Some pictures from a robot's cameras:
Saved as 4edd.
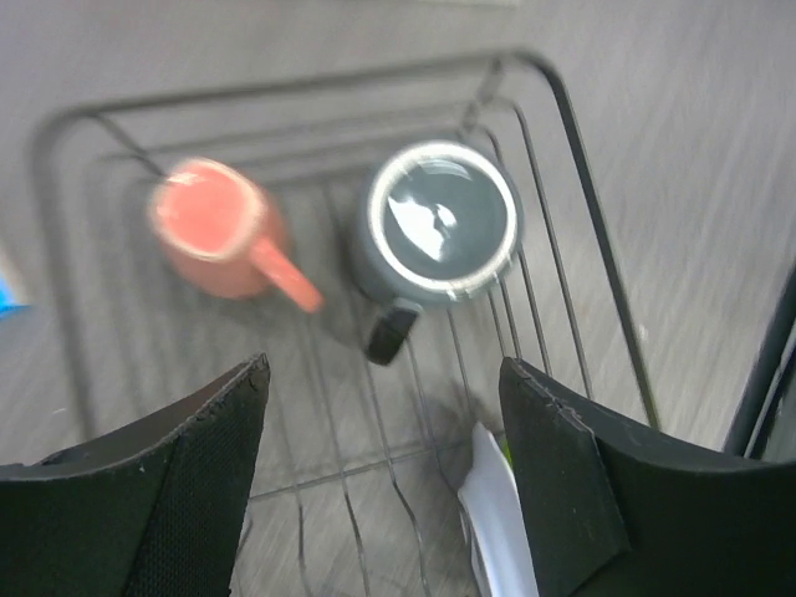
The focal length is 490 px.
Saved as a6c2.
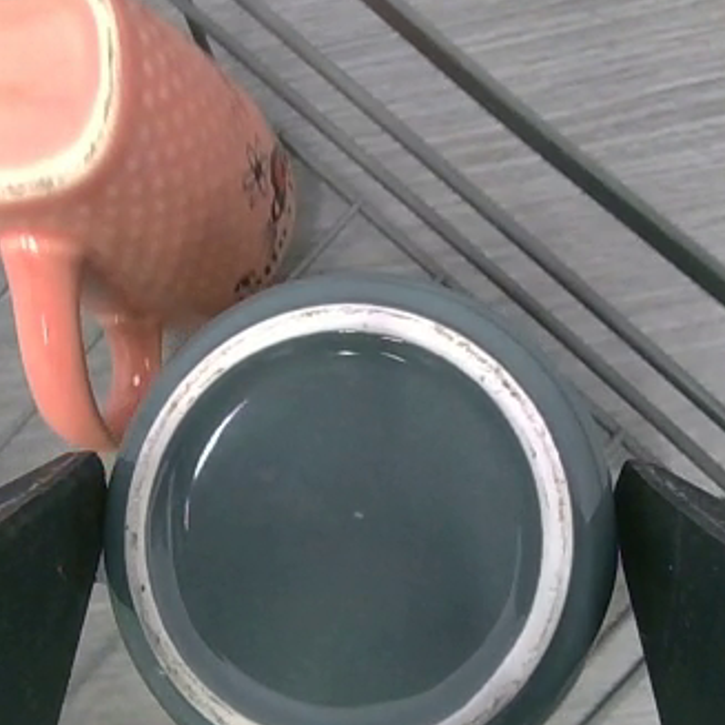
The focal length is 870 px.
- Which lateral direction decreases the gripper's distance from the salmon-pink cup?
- Left
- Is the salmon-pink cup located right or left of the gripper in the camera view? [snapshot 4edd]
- Left
